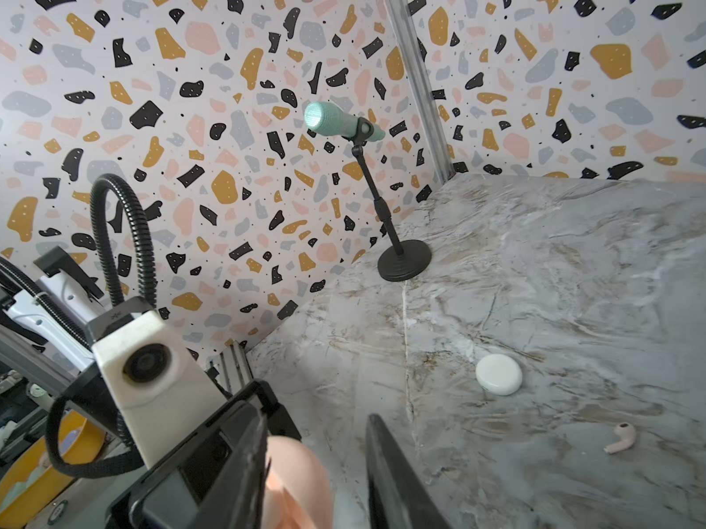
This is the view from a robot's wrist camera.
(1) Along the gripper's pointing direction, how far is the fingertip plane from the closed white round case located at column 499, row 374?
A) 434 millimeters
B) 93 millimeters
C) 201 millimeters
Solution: C
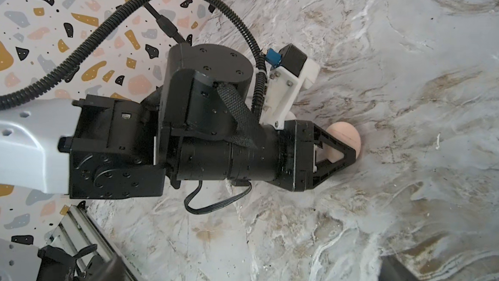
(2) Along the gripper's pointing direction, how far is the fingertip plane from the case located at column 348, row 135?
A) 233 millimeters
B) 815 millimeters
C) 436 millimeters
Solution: A
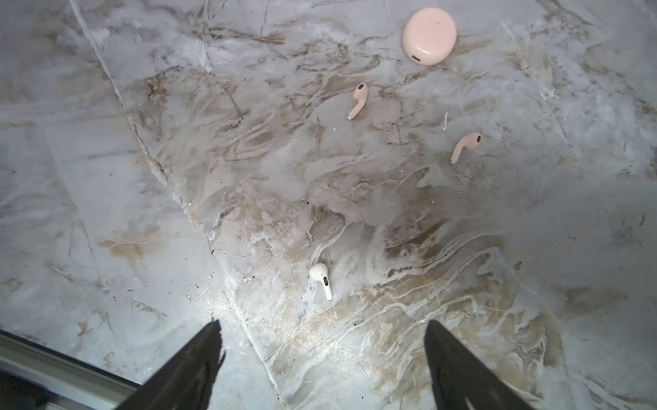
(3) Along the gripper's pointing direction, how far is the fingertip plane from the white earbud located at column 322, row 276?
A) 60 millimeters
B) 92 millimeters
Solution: B
